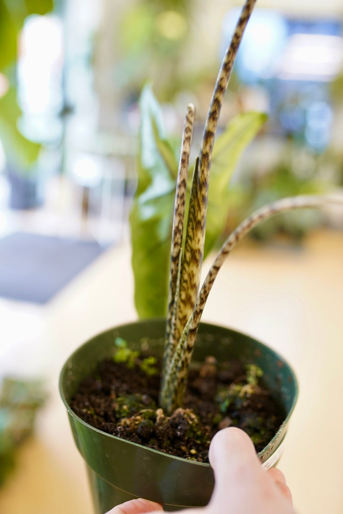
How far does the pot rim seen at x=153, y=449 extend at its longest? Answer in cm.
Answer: 11
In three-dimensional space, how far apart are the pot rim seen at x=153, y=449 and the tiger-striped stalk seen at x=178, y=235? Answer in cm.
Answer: 10
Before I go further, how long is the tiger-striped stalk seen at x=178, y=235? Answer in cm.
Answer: 13
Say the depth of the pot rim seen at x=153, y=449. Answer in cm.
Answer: 27
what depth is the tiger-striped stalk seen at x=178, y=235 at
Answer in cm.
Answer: 31
